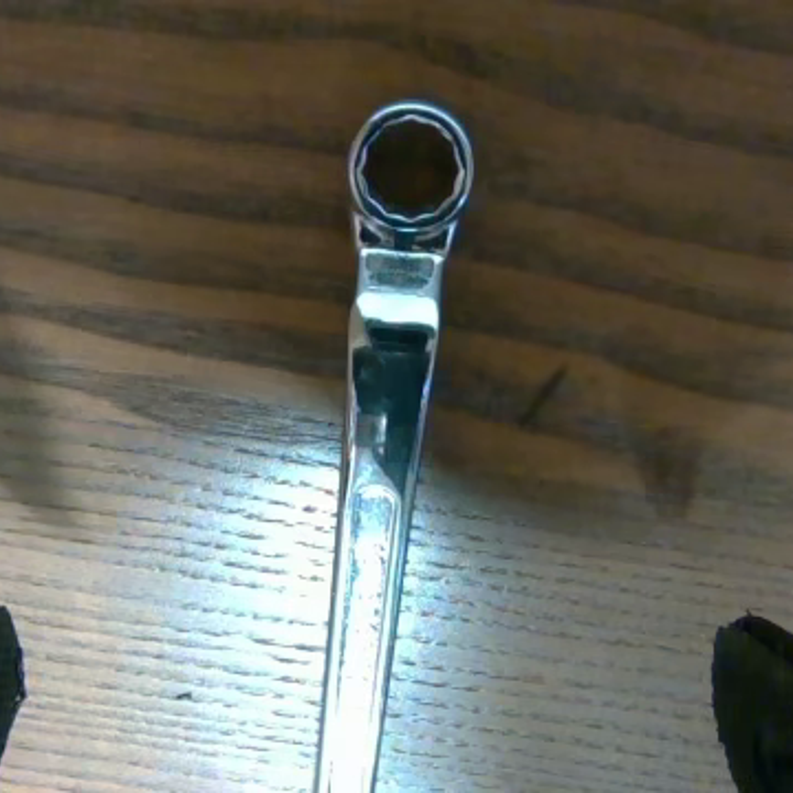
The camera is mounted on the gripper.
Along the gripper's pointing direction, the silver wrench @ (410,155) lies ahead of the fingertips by 2.8 centimeters.
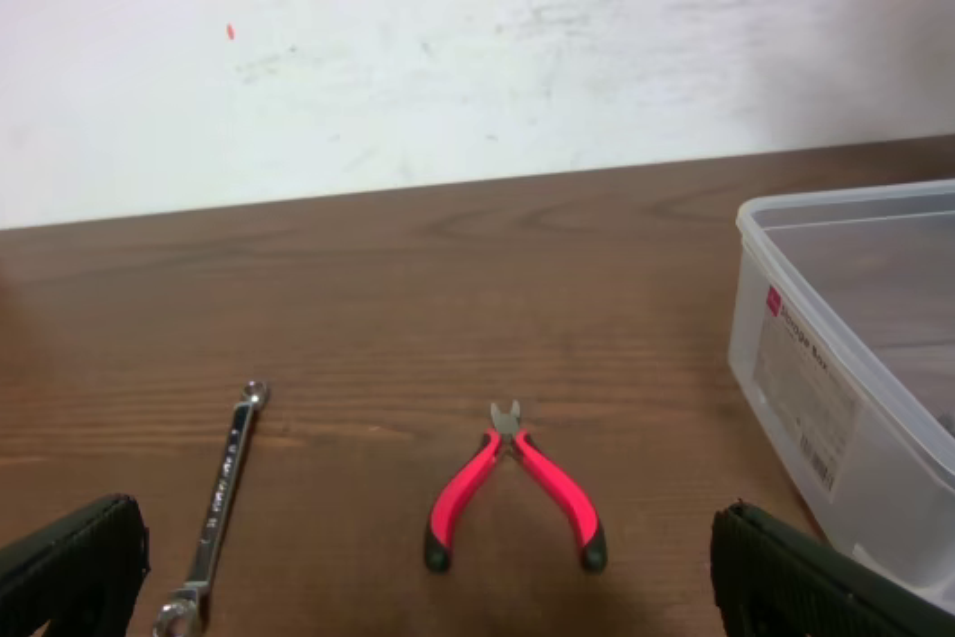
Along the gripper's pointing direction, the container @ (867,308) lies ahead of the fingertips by 23.6 centimeters.
